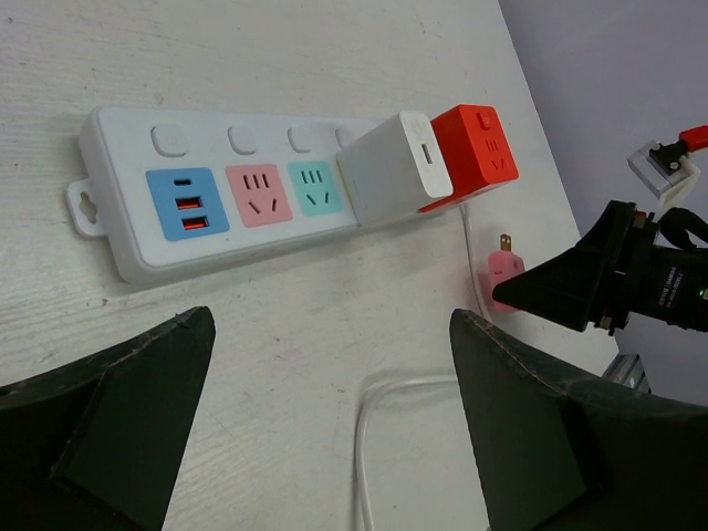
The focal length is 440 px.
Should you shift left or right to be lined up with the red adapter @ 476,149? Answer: right
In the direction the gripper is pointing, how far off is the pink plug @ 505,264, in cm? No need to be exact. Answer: 18
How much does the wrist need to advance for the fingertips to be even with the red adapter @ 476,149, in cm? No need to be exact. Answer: 17
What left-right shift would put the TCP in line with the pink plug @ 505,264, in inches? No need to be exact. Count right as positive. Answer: 6
